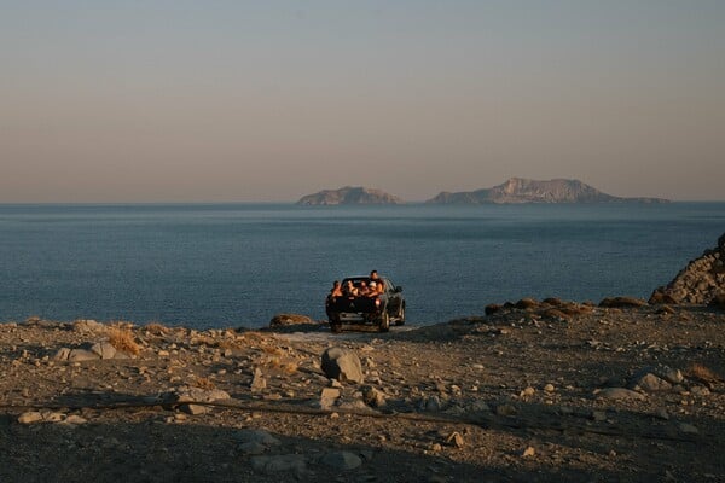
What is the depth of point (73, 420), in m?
10.484
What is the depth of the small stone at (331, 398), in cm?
1218.8
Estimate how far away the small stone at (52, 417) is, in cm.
1053.9
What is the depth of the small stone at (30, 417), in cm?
1046.1
